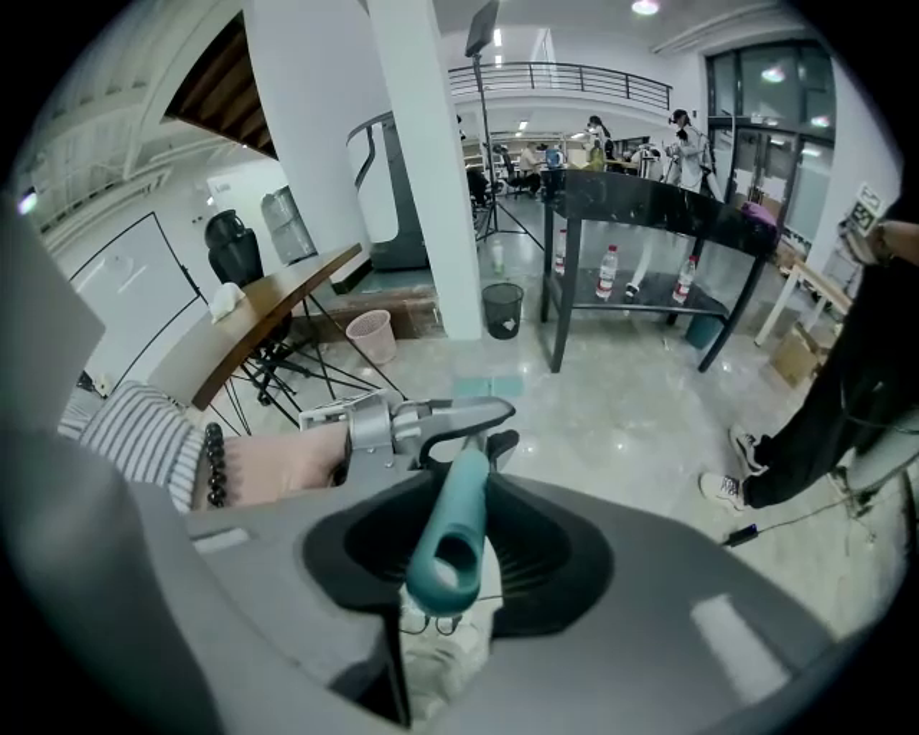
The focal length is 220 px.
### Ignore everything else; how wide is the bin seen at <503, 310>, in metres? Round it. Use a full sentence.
The physical width of the bin seen at <503, 310> comes out to 0.21 m.

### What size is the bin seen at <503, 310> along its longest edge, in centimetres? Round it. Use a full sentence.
Measured end to end, the bin seen at <503, 310> is approximately 33 cm.

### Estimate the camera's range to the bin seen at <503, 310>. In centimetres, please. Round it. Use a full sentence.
The bin seen at <503, 310> appears at a camera distance of 113 cm.

